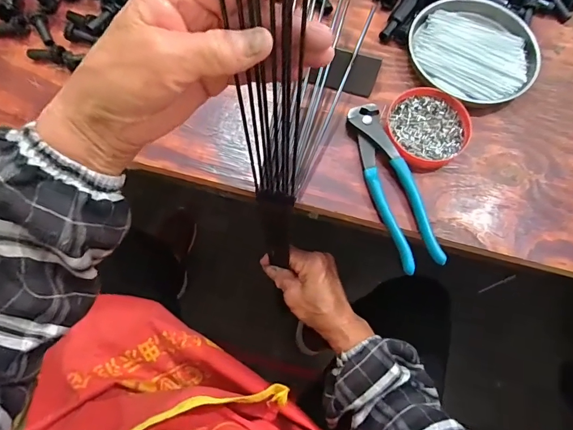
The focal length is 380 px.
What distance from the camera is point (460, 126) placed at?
1.245ft

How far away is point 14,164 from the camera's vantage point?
20.9 centimetres

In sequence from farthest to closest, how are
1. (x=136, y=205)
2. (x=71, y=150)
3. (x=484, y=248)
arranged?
1. (x=136, y=205)
2. (x=484, y=248)
3. (x=71, y=150)

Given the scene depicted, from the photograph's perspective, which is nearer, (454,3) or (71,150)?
(71,150)

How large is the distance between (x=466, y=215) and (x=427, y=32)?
0.692 ft

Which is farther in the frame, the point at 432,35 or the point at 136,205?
the point at 136,205

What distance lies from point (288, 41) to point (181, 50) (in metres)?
0.06

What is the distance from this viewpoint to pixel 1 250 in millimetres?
205

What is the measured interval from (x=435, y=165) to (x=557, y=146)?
13.6cm

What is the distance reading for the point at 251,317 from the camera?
1.19 metres

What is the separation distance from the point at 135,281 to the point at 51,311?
2.404 ft

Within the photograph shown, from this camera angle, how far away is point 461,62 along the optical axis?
0.40 metres

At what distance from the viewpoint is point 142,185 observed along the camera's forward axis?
115.8 cm

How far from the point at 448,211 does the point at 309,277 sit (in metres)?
0.16

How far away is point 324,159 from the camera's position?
37.4cm

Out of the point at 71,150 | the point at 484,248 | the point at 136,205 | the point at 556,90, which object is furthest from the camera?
the point at 136,205

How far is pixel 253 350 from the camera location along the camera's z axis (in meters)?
1.16

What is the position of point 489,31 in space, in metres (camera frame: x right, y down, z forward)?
(0.226, -0.204, 0.418)

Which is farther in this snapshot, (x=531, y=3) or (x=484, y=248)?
(x=531, y=3)

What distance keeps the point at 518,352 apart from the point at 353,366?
90.8 centimetres

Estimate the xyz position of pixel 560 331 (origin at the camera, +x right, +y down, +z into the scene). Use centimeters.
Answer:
(64.9, 27.4, 89.9)

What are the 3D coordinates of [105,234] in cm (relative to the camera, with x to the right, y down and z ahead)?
(-11.8, 1.3, 25.4)

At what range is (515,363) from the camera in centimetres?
104.0
